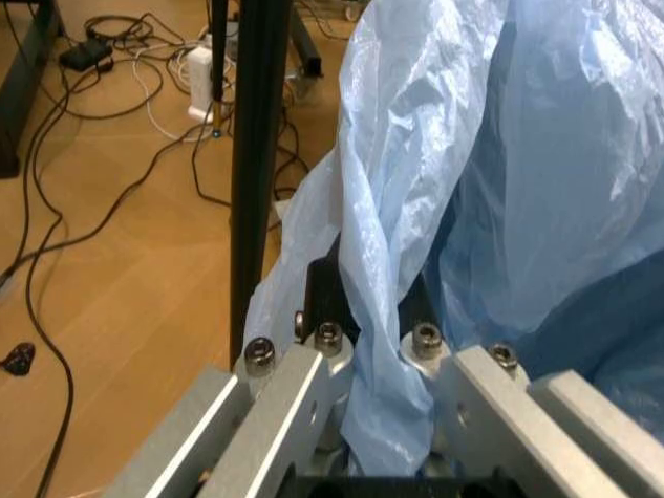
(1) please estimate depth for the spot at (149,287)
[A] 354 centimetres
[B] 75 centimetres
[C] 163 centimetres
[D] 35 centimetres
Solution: [B]
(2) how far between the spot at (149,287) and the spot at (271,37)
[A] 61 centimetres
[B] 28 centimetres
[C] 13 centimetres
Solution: [A]
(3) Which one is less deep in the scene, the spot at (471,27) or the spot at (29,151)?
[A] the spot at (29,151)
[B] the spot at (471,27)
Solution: [B]
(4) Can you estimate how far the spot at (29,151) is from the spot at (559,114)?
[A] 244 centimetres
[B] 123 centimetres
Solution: [B]
